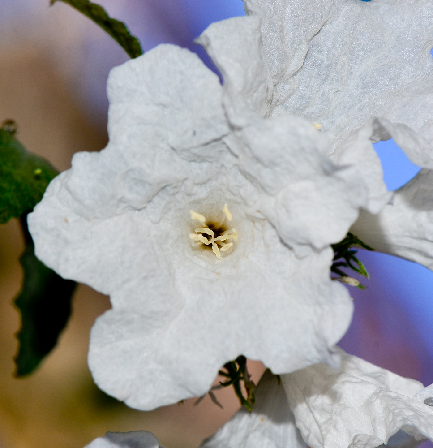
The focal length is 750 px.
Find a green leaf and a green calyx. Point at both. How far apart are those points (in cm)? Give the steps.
Green leaf: at (40, 308), depth ≈ 11.3 cm
Green calyx: at (349, 260), depth ≈ 9.7 cm
Difference in the image plane ≈ 4.5 cm
Depth difference = 11.3 - 9.7 = 1.6 cm
Straight-line distance = sqrt(difference in the image plane^2 + depth difference^2) = sqrt(4.5^2 + 1.6^2) = 4.8 cm
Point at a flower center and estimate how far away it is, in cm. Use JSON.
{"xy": [214, 233], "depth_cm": 9.6}
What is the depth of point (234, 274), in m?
0.089
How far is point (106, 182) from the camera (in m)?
0.081
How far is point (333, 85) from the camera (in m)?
0.096
